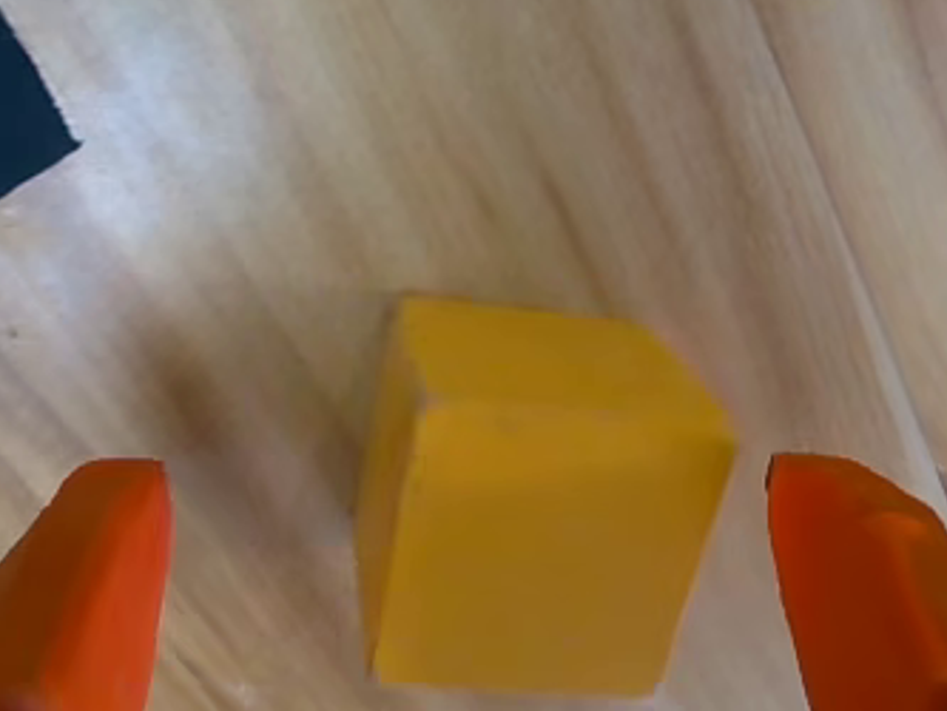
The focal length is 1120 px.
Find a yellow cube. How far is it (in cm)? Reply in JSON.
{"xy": [550, 453], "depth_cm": 12.7}
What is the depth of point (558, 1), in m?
0.148
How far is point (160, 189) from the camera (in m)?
0.152
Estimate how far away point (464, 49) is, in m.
0.149
